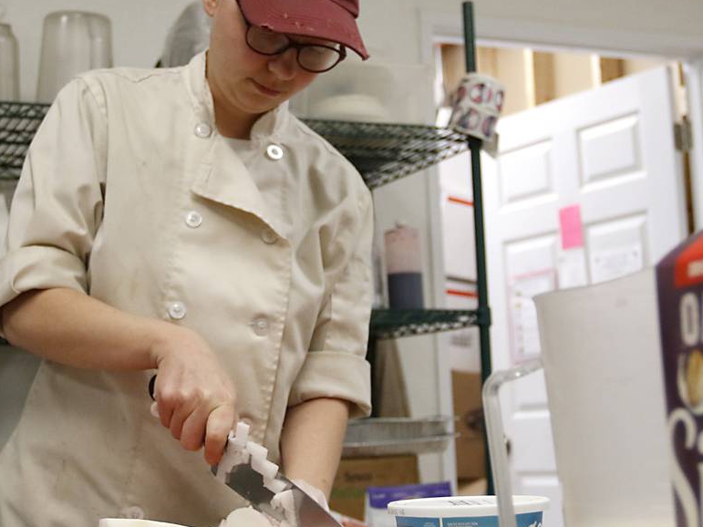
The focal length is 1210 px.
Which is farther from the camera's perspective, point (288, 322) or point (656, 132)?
point (656, 132)

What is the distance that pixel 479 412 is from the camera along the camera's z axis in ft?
11.8

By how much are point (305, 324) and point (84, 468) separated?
1.11 ft

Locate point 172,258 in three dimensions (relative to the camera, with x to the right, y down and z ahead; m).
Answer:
(-0.22, -0.01, 1.49)

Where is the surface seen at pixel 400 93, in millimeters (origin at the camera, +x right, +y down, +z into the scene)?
(109, -379, 2696)

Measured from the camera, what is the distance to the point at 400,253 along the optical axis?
2738 millimetres

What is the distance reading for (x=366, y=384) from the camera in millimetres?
1591

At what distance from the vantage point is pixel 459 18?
124 inches

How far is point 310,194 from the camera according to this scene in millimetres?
1636

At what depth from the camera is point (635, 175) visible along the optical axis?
12.1ft

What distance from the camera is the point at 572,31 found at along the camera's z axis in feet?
10.8

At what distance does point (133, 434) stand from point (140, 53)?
1.48 metres

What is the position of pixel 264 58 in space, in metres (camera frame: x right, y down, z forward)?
(-0.10, -0.24, 1.42)

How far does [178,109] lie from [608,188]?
247 centimetres

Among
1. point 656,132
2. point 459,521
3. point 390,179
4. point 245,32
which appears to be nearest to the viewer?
point 459,521

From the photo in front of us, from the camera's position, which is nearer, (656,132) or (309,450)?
(309,450)

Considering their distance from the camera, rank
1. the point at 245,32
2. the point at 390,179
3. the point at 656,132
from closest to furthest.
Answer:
1. the point at 245,32
2. the point at 390,179
3. the point at 656,132

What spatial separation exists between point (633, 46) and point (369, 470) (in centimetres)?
151

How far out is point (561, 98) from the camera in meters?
4.28

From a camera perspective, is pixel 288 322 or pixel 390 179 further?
pixel 390 179

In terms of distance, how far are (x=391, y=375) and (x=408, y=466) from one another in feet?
0.86

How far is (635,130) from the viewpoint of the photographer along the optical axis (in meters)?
3.70

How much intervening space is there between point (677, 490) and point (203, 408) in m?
0.71
